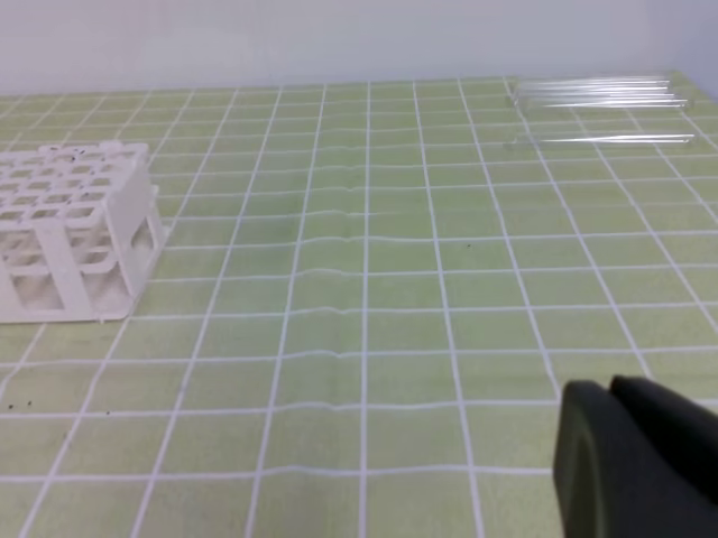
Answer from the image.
Along the viewing direction, how far away is point [550, 421] (cm)?
~31.7 centimeters
farther from camera: point [417, 511] or point [85, 277]?
point [85, 277]
Estimate the camera's range to point [320, 231]. I need it in cm.
~47.6 centimeters
Give the depth of point [279, 471] relative to the camera. I need it in cm.
~30.0 centimeters
